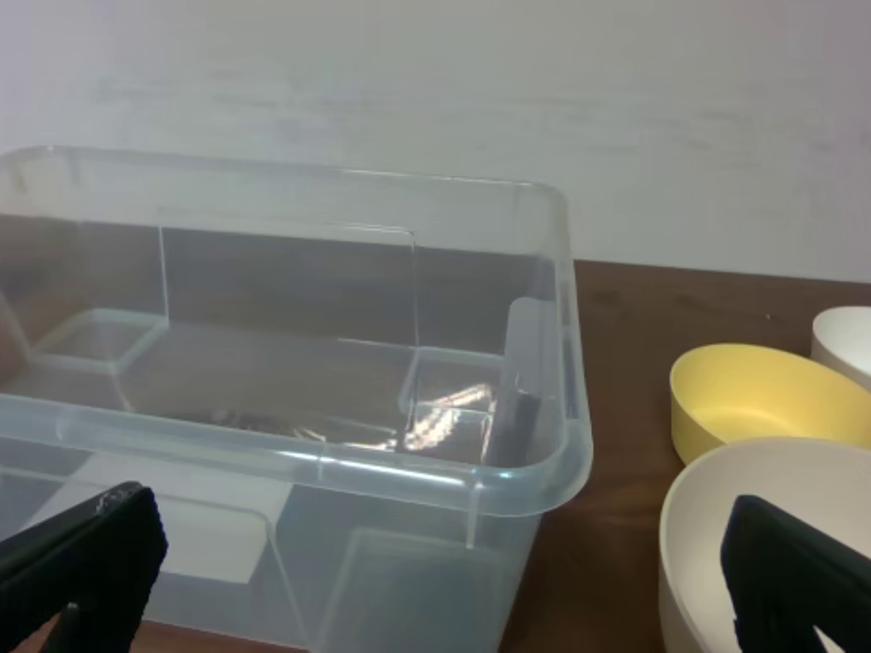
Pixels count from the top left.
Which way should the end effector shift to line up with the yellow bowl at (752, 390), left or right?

right

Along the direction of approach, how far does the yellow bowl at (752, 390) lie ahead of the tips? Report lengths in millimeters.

around 267 mm

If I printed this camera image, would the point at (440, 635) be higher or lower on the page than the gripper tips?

lower

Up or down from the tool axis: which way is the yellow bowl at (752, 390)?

down

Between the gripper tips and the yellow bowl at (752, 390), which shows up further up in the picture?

the yellow bowl at (752, 390)

